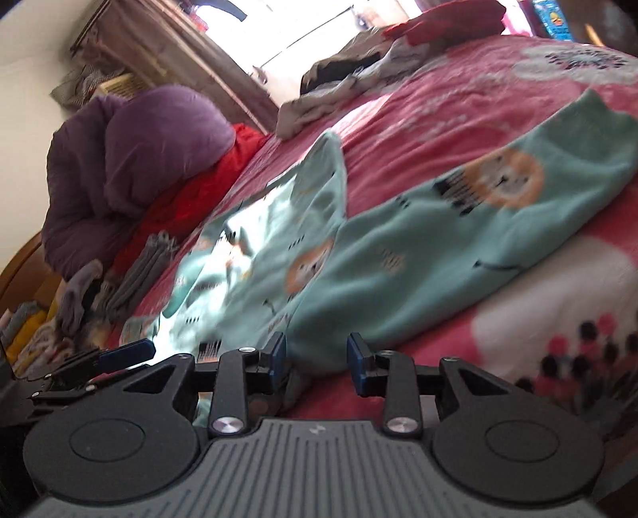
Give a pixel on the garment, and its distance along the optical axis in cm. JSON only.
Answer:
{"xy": [398, 255], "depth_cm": 18.2}

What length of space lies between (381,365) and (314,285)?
10.7 centimetres

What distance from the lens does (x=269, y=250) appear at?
33.0 cm

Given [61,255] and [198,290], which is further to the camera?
[61,255]

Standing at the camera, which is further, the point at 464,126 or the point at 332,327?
the point at 464,126

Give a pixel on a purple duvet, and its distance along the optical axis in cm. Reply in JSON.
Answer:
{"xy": [135, 159], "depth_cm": 66.7}

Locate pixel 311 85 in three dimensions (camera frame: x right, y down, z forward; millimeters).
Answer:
(-11, -691, 963)

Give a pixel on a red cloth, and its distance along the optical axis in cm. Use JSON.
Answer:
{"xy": [207, 187], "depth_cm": 79.1}

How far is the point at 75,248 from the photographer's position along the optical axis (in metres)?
0.753

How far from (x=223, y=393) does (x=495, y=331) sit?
0.393 feet

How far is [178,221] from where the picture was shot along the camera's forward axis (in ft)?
2.415

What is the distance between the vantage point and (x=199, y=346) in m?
0.301

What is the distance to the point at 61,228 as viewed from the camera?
0.752 meters

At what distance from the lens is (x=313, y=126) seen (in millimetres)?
665

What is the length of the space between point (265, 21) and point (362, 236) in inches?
145.70

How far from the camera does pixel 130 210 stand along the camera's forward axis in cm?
79.6

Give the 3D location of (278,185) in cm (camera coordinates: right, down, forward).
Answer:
(-5.7, -13.1, 45.2)

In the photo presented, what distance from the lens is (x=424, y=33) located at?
0.504 metres

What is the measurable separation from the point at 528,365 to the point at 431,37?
74.1 centimetres

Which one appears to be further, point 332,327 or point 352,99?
point 352,99
